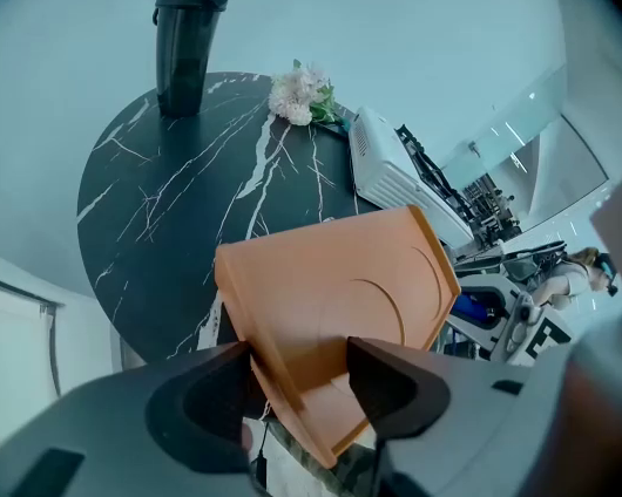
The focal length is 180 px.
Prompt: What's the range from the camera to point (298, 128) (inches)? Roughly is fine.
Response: 12in

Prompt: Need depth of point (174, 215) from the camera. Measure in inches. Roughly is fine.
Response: 6in

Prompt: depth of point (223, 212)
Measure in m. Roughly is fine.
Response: 0.17m

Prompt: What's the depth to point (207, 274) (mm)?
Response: 140mm

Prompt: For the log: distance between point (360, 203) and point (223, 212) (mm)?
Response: 220mm

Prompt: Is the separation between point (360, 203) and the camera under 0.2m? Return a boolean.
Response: false

